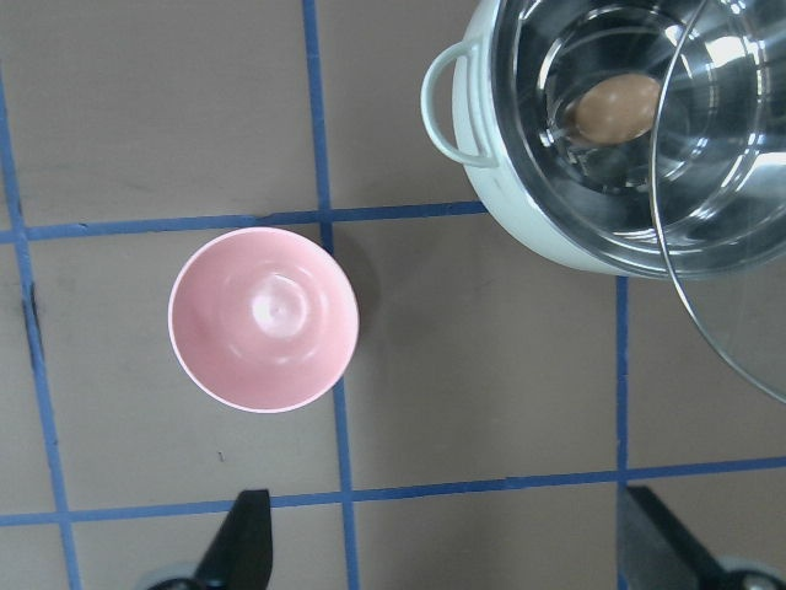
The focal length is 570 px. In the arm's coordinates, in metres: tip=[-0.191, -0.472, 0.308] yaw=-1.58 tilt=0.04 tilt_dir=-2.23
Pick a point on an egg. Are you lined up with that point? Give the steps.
Egg: at (615, 113)
Going straight down, the gripper lands at: (398, 318)
Gap right in the picture ≈ 0.143 m
Gap up in the picture ≈ 0.147 m
Picture right, in the arm's axes = (cos(yaw), sin(yaw)) = (cos(-1.58), sin(-1.58)) = (-0.009, -1.000)
Picture up, in the arm's axes = (-sin(yaw), cos(yaw)) = (1.000, -0.009)
Move = gap right * picture right + gap up * picture up = 0.143 * (-0.009, -1.000) + 0.147 * (1.000, -0.009) = (0.146, -0.144) m
Goal = tip + move = (-0.191, -0.472) + (0.146, -0.144) = (-0.045, -0.616) m
Length of the move = sqrt(0.146^2 + (-0.144)^2) = 0.205 m
Lined up (within 0.02 m)? 0.205 >= 0.02, so no
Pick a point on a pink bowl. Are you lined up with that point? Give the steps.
Pink bowl: at (263, 306)
Going straight down, the gripper lands at: (398, 318)
Gap right in the picture ≈ -0.106 m
Gap up in the picture ≈ 0.013 m
Picture right, in the arm's axes = (cos(yaw), sin(yaw)) = (cos(-1.58), sin(-1.58)) = (-0.009, -1.000)
Picture up, in the arm's axes = (-sin(yaw), cos(yaw)) = (1.000, -0.009)
Move = gap right * picture right + gap up * picture up = -0.106 * (-0.009, -1.000) + 0.013 * (1.000, -0.009) = (0.014, 0.106) m
Goal = tip + move = (-0.191, -0.472) + (0.014, 0.106) = (-0.177, -0.366) m
Length of the move = sqrt(0.014^2 + 0.106^2) = 0.107 m
Lined up (within 0.02 m)? 0.107 >= 0.02, so no
